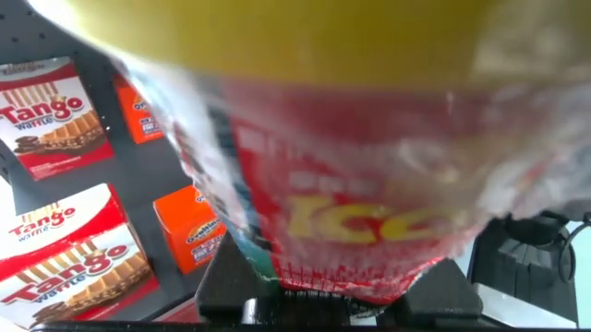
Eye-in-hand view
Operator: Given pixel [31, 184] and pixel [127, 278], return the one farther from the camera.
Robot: pixel [31, 184]
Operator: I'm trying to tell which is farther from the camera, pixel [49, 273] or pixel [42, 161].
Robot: pixel [42, 161]
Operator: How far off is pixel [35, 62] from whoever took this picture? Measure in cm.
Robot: 35.2 centimeters
